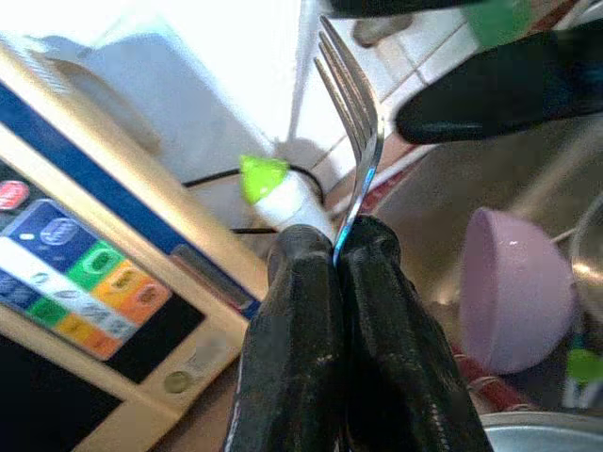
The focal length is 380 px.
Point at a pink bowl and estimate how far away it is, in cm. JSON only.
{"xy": [518, 293], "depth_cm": 26.5}
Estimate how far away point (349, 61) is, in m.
0.113
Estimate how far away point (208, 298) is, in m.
0.269
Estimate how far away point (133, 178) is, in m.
0.238
